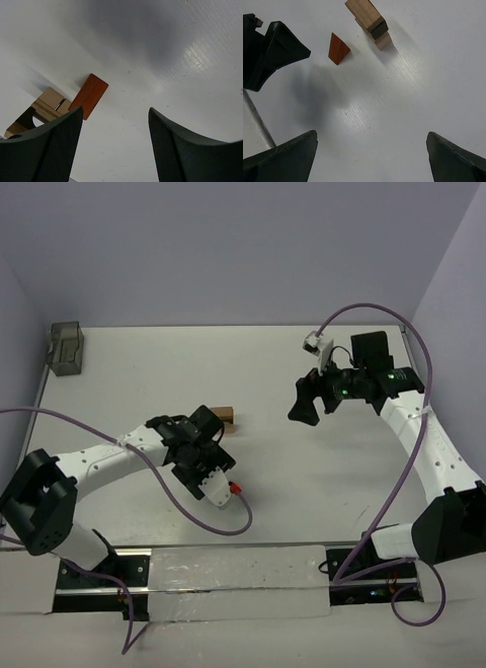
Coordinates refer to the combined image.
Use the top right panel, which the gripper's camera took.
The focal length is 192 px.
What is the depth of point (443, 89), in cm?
34.1
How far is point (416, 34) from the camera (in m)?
0.36
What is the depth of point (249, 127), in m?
0.43
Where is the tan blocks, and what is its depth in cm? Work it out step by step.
Position in the image: (366, 15)
Edges: (361, 26), (379, 12)
Size in pixels = √((379 − 361)² + (26 − 12)²) = 23 px
Actual size ≈ 3.4 cm
Depth = focal length × actual size ÷ size in pixels = 192 × 3.4 ÷ 23 = 28.4 cm
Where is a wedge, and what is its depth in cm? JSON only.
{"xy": [338, 48], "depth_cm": 36.1}
